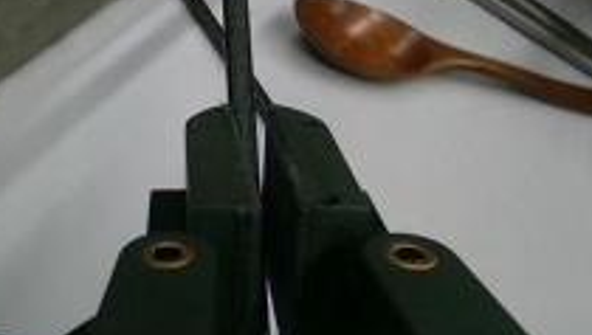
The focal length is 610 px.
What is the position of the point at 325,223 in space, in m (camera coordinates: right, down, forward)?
(0.003, 0.007, 0.078)

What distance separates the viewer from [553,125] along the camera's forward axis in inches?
11.35

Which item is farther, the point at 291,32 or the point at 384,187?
the point at 291,32

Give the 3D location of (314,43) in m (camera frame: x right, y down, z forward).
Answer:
(0.007, -0.051, 0.250)

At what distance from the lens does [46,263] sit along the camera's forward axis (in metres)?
0.175

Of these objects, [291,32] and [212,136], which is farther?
[291,32]

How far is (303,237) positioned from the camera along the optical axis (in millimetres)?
79

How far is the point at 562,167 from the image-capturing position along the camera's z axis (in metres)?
0.275

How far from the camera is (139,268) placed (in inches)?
2.60

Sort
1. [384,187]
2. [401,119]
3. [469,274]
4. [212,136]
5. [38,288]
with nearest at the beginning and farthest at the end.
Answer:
[469,274], [212,136], [38,288], [384,187], [401,119]

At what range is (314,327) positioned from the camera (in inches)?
3.24

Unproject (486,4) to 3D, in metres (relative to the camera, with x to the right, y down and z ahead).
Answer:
(0.095, -0.084, 0.324)

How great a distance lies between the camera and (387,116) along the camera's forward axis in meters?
0.257

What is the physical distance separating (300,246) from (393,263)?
1.2cm

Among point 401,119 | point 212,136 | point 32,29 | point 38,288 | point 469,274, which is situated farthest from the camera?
point 401,119

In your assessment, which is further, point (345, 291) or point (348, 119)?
point (348, 119)

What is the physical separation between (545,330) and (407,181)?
6.6 centimetres

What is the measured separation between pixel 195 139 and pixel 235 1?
0.154 ft

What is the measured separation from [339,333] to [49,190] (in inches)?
5.31

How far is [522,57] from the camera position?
311 mm

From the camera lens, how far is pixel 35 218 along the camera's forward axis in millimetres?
181

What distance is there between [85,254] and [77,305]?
0.016 m

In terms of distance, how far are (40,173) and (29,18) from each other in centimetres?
5.3
